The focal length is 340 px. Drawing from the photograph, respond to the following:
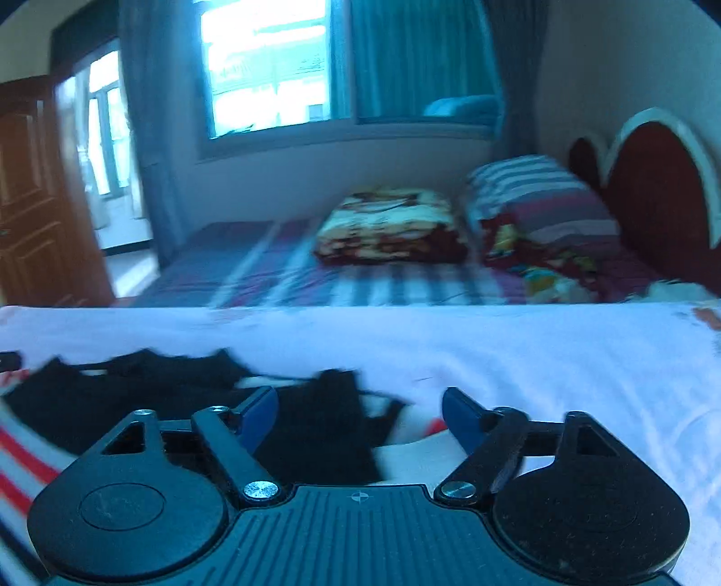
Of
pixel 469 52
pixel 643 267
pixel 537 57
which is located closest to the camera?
pixel 643 267

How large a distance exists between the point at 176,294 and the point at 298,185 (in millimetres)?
866

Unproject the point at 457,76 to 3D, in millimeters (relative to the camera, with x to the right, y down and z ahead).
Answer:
(523, -1270, 1429)

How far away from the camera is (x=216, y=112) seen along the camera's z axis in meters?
1.523

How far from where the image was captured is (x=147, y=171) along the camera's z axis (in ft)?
4.499

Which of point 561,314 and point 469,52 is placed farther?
point 469,52

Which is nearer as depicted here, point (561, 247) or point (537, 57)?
point (561, 247)

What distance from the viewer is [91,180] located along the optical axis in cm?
251.1

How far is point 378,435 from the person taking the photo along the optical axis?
184mm

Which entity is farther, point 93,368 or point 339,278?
point 339,278

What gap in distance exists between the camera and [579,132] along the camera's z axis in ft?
4.079

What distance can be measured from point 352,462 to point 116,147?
4.155 metres

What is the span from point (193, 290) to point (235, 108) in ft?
3.894

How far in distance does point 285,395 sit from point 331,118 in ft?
5.629

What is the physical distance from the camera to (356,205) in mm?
1301

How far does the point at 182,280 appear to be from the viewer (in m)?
1.121

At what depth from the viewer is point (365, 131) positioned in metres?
1.486

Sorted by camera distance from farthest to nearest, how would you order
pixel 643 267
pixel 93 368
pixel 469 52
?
pixel 469 52
pixel 643 267
pixel 93 368

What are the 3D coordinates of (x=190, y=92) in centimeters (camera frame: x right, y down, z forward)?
(-90.8, -117.0, 133.5)

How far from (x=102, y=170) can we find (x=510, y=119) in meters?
3.958

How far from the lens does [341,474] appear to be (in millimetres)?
161

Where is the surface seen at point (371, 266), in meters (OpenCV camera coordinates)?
(0.037, -0.148, 1.079)

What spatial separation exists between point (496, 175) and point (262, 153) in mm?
1127
